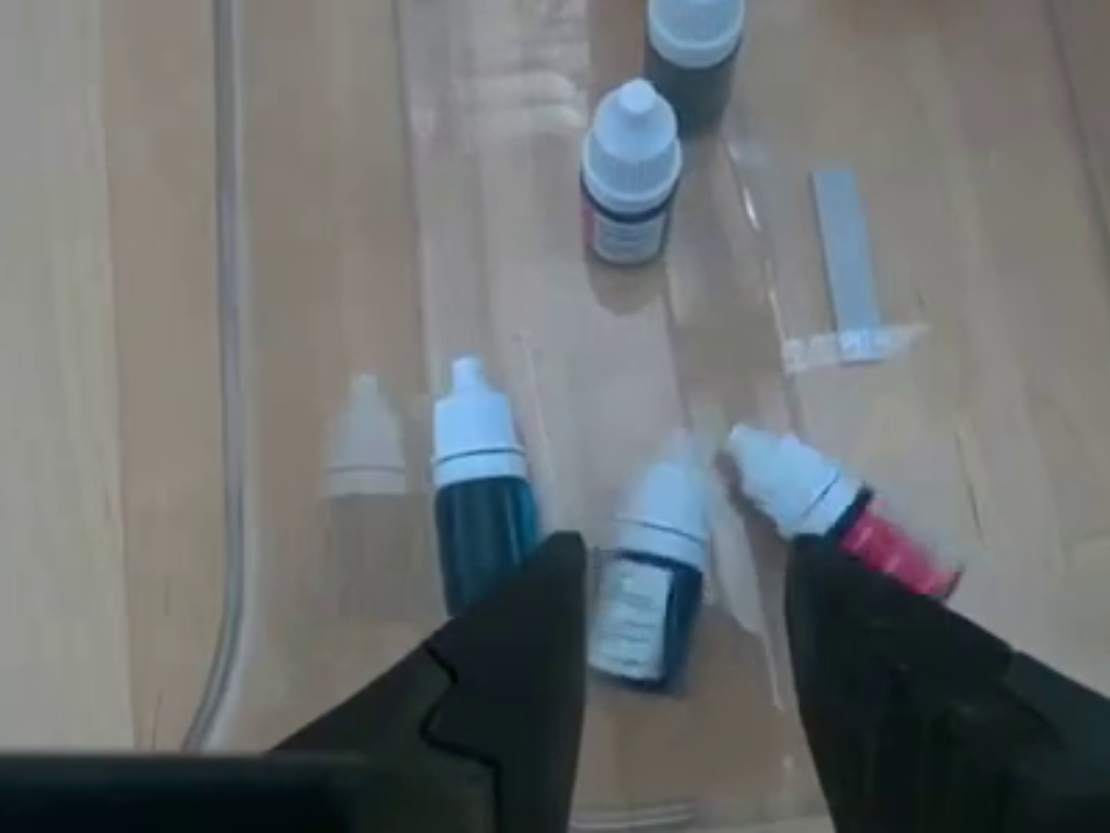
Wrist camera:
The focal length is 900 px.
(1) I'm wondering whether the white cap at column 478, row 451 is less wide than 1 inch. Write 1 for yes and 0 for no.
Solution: 1
